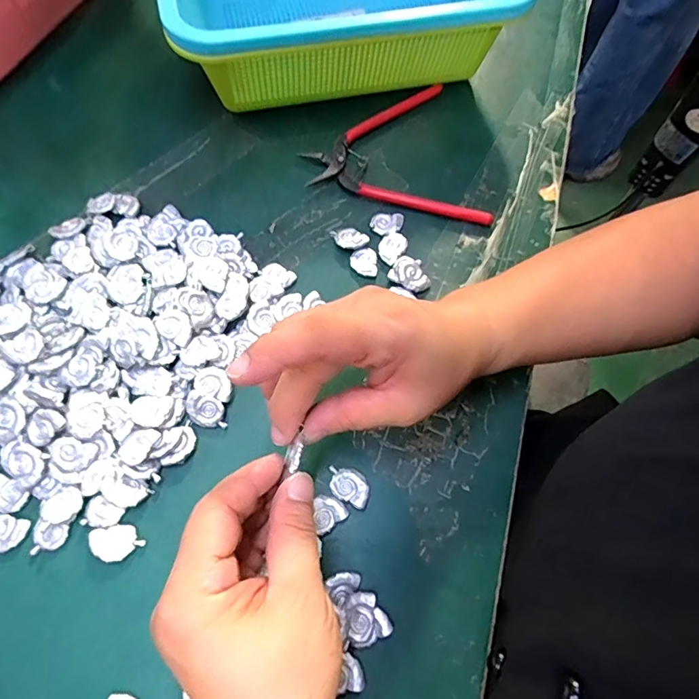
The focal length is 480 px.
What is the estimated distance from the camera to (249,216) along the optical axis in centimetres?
35.5

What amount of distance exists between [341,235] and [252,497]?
0.674 feet

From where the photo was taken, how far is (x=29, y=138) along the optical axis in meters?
0.383

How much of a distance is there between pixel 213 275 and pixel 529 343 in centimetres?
19.7

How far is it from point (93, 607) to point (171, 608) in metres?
0.112

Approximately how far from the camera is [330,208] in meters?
0.362

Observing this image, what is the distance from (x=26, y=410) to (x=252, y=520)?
0.151m

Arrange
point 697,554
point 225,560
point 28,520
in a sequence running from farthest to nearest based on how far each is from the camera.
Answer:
point 28,520 → point 225,560 → point 697,554

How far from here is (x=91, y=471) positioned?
0.274 m

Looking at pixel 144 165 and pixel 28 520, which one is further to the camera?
pixel 144 165

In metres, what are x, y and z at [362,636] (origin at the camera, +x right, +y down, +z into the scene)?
(0.007, 0.144, 0.242)

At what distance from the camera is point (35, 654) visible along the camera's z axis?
24.4 cm

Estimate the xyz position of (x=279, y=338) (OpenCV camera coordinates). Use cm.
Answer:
(-2.8, -0.4, 19.2)

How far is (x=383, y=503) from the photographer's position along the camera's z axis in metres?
0.277

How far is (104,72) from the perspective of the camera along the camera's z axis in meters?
0.412

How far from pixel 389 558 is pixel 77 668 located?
0.166m

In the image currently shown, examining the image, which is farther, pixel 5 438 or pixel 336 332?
pixel 5 438

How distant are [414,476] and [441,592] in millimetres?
62

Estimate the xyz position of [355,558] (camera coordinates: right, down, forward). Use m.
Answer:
(0.003, 0.115, 0.265)

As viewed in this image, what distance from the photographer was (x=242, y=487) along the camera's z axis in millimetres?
207

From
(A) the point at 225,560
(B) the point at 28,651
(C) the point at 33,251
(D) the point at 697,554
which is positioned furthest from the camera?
(C) the point at 33,251

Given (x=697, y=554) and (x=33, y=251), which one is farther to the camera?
(x=33, y=251)

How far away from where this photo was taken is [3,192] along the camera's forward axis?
1.178 ft
